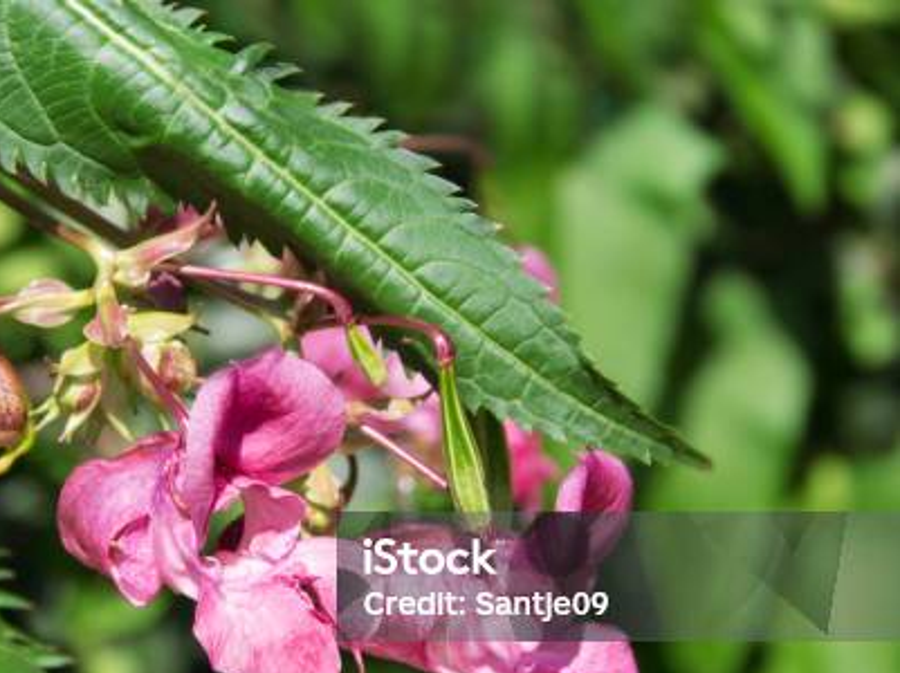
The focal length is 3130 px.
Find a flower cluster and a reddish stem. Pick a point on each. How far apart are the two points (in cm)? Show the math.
Flower cluster: pixel (256, 474), depth ≈ 35.0 cm
Reddish stem: pixel (272, 281), depth ≈ 35.2 cm
Gap in the image plane ≈ 2.2 cm
Depth gap = 35.2 - 35.0 = 0.2 cm
Straight-line distance = sqrt(gap in the image plane^2 + depth gap^2) = sqrt(2.2^2 + 0.2^2) = 2.2 cm
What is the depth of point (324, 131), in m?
0.345
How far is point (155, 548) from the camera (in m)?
0.345
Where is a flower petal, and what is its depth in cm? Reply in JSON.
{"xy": [117, 514], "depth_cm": 35.0}
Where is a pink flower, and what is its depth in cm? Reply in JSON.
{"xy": [205, 481], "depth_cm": 34.2}
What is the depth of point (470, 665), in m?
0.350
